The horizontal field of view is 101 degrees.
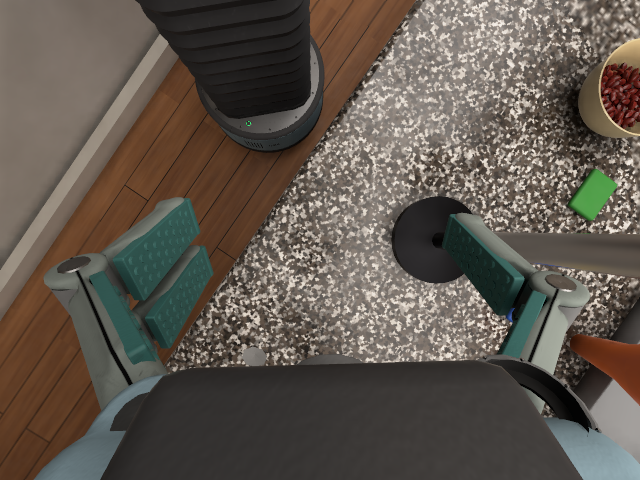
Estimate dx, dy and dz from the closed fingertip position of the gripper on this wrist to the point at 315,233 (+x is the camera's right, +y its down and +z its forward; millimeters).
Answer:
(-8, -6, 215)

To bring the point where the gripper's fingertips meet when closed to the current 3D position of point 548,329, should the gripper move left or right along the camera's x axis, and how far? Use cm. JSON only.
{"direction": "right", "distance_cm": 6.0}

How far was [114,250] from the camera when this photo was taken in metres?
0.086

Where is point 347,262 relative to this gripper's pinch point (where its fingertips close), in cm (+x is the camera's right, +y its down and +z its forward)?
(3.5, 3.3, 21.8)

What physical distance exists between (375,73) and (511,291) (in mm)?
343

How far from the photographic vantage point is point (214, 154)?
1264 millimetres

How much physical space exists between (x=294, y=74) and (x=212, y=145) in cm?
62.0

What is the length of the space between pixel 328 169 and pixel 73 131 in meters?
1.352

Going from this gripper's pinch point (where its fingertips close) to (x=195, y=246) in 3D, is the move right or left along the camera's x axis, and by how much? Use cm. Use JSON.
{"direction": "left", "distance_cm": 6.4}

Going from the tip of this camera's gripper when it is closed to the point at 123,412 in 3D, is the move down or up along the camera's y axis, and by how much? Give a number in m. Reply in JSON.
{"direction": "down", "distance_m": 0.030}

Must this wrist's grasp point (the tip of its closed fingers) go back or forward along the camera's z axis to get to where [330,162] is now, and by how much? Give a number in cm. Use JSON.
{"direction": "forward", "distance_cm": 21.2}

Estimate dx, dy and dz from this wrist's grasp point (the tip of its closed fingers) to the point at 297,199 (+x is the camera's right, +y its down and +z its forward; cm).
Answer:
(-3.1, -5.0, 21.3)

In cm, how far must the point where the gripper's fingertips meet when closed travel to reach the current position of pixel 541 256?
15.1

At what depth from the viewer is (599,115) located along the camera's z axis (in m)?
0.310

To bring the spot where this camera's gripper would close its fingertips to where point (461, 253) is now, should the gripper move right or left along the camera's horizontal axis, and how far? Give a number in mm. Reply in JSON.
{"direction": "right", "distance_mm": 61}

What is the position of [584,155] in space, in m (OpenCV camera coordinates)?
(0.354, -0.113, 0.355)

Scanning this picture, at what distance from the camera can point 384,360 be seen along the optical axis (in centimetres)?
35.7

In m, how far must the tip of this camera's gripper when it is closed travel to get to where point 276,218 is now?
0.222

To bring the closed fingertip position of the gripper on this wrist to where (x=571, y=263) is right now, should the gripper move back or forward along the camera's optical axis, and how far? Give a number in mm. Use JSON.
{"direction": "forward", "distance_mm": 23}

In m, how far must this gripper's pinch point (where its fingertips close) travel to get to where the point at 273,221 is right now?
0.223
